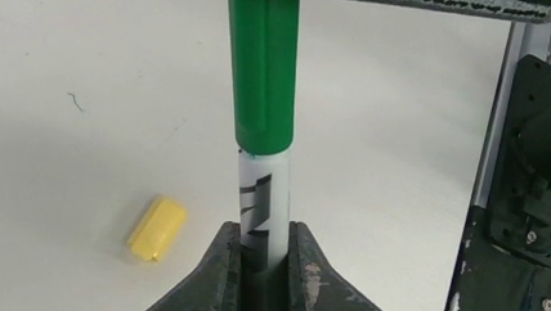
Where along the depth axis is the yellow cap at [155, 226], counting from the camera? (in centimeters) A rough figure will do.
36
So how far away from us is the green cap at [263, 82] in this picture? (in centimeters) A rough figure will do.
9
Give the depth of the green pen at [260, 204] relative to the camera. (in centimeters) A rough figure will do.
11
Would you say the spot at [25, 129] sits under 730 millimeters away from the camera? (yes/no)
yes
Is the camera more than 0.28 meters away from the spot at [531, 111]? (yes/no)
yes
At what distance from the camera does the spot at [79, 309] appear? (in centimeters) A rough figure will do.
34
